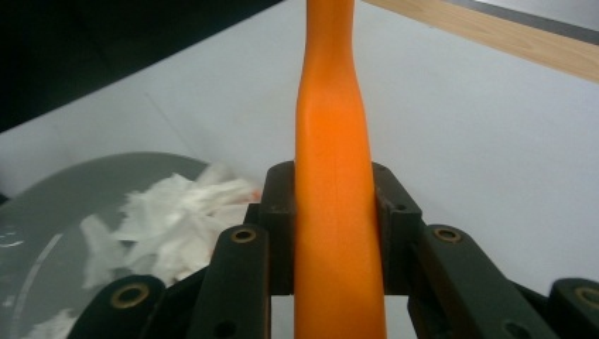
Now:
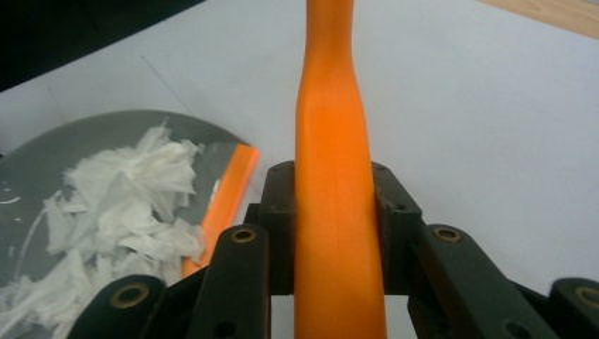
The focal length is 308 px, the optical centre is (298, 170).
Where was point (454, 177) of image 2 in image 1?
[453, 223]
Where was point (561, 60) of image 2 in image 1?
[555, 102]
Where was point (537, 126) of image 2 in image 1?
[534, 171]
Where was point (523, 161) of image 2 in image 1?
[521, 207]
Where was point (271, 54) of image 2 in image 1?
[273, 93]
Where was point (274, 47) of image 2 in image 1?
[276, 86]
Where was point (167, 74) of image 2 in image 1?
[171, 112]
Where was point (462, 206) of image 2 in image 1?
hidden
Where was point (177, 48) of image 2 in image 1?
[181, 86]
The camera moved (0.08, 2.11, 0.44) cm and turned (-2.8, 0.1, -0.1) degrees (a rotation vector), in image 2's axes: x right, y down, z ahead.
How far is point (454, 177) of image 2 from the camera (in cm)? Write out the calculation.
Match in image 1: (453, 223)
Lens distortion: small
With the camera's turn undone = (453, 223) rotated by (2.8, -0.1, 0.1) degrees = (451, 208)
Shift in y = 208 - 177 = 31 px
Pixels from centre = 208 - 170 = 38 px
Depth = (focal length × move down - pixels from centre × move ahead) / shift = (308 × 2.11 - 38 × 0.44) / 31 = (649.88 - 16.72) / 31 = 633.16 / 31 = 20.4 cm
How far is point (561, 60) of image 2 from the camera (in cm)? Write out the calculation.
Match in image 1: (555, 102)
Lens distortion: small
With the camera's turn undone = (555, 102) rotated by (2.8, -0.1, 0.1) degrees = (557, 87)
Shift in y = 87 - 60 = 27 px
Pixels from centre = 87 - 170 = -83 px
Depth = (focal length × move down - pixels from centre × move ahead) / shift = (308 × 2.11 - (-83) × 0.44) / 27 = (649.88 - (-36.52)) / 27 = 686.4 / 27 = 25.4 cm
